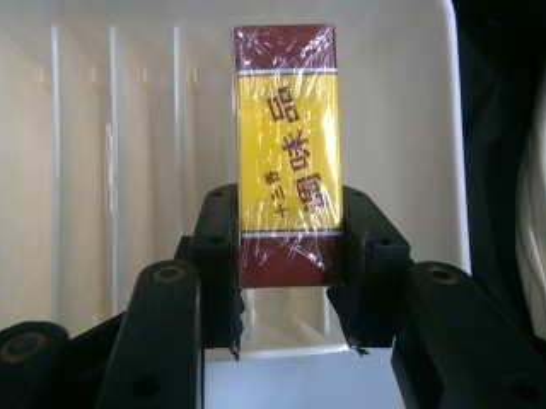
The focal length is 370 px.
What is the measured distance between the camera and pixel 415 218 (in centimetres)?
15.3

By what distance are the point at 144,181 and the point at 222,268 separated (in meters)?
0.13

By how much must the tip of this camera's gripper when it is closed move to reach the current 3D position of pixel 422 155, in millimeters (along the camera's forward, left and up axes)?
(33, -55, 26)

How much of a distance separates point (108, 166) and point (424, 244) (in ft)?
0.51

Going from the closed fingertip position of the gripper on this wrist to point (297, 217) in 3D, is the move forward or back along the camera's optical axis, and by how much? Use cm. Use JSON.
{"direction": "back", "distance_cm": 2.2}

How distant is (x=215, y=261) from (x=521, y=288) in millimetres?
266

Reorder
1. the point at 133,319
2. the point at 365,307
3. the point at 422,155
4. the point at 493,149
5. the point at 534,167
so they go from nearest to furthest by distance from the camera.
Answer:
1. the point at 133,319
2. the point at 365,307
3. the point at 422,155
4. the point at 534,167
5. the point at 493,149

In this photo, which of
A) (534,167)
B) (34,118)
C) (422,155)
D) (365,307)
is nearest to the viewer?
(365,307)

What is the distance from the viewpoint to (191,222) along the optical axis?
194mm

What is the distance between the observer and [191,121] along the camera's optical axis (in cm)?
19.3

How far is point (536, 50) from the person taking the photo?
297 mm

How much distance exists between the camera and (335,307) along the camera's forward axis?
0.321ft

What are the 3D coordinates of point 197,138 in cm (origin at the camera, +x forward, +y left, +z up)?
(19.6, 4.1, 3.5)

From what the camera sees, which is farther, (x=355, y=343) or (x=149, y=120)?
(x=149, y=120)

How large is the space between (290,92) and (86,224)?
0.14 m

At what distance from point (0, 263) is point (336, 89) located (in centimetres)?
14.4

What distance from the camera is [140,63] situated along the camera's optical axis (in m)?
0.17

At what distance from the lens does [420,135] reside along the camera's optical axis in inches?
5.79

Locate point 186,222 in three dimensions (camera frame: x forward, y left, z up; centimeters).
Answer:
(19.3, 4.6, -0.9)

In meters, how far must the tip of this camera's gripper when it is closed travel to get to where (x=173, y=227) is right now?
0.10

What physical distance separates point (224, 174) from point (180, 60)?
0.06 metres

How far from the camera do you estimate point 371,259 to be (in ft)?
0.26

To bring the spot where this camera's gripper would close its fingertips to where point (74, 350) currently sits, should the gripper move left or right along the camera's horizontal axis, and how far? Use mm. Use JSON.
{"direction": "left", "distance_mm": 37}

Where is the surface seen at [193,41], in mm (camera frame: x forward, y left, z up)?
(158, 34, 70)

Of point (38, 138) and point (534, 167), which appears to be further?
point (534, 167)

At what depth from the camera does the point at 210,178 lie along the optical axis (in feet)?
0.64

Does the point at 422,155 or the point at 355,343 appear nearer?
the point at 355,343
